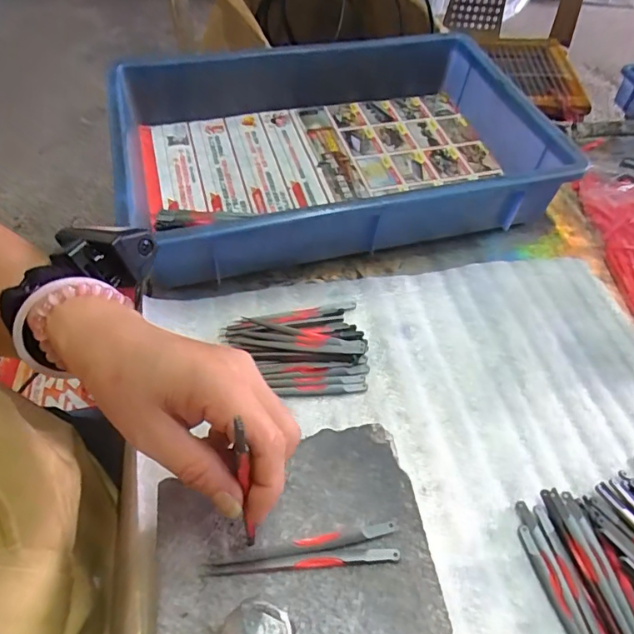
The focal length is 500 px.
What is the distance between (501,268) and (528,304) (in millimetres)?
52

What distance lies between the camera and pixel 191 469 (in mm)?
241

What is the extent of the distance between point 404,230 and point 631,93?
3.101 ft

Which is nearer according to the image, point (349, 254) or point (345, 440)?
point (345, 440)

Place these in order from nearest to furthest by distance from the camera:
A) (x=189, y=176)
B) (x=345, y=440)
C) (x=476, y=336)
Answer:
(x=345, y=440) → (x=476, y=336) → (x=189, y=176)

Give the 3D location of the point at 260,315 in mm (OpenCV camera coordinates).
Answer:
(-51, -1, 446)

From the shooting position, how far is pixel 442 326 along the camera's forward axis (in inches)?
17.53

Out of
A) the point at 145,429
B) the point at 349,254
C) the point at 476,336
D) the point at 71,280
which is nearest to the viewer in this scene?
the point at 145,429

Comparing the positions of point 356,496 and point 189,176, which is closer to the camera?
point 356,496

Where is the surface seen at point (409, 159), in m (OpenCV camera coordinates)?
(0.110, -0.188, 0.596)

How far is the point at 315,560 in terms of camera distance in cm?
27.6

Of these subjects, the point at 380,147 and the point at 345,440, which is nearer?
the point at 345,440

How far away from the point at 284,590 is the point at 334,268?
0.292 m

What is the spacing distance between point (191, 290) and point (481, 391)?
273 mm

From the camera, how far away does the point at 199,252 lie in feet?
1.412

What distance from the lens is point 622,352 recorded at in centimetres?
43.2

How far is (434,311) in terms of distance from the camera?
0.455 metres

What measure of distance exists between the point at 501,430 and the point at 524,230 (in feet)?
0.800

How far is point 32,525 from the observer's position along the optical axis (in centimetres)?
28.1

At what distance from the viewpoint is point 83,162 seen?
1560mm

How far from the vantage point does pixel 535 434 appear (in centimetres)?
38.7

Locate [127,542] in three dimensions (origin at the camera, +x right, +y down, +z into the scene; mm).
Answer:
(-127, 152, 336)

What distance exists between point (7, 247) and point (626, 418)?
0.482 meters
